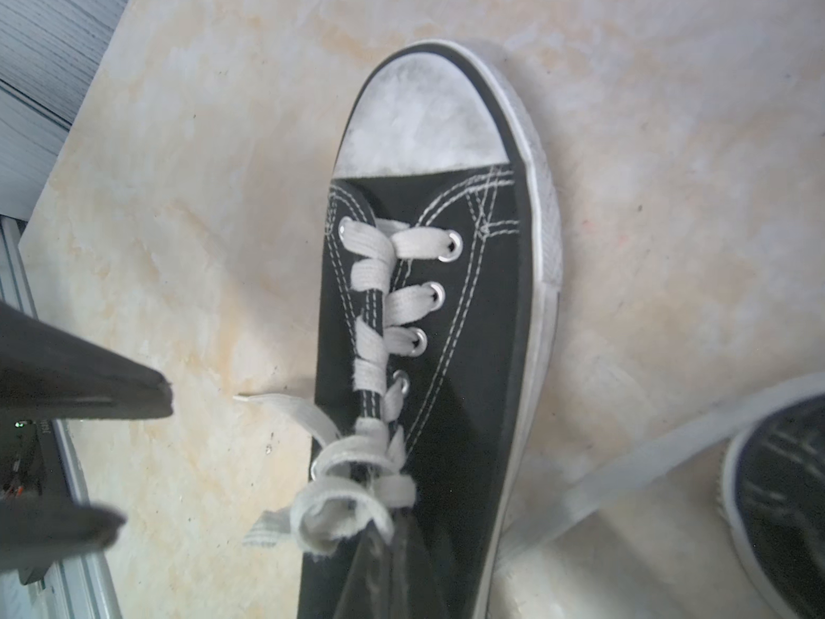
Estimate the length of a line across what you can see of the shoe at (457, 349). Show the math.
Physical span ≈ 7.5 cm
Opposite edges: (319, 315), (545, 371)
Apparent span = √((545 − 319)² + (371 − 315)²) = 233 px
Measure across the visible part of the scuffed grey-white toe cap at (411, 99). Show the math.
Physical span ≈ 4.0 cm
Opposite edges: (405, 54), (421, 174)
Apparent span = √((421 − 405)² + (174 − 54)²) = 121 px
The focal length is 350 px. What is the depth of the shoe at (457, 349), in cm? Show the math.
Distance from the camera = focal length × physical span / apparent span = 350 × 7.5 / 233 = 11.3 cm
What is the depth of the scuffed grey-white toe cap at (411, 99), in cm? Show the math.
Distance from the camera = focal length × physical span / apparent span = 350 × 4.0 / 121 = 11.6 cm
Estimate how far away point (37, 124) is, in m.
0.411
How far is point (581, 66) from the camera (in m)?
0.133
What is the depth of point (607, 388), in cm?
11.6
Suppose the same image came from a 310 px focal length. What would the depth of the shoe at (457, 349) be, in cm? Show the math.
Distance from the camera = focal length × physical span / apparent span = 310 × 7.5 / 233 = 10.0 cm
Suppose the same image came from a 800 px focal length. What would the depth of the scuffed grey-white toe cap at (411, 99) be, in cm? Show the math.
Distance from the camera = focal length × physical span / apparent span = 800 × 4.0 / 121 = 26.4 cm
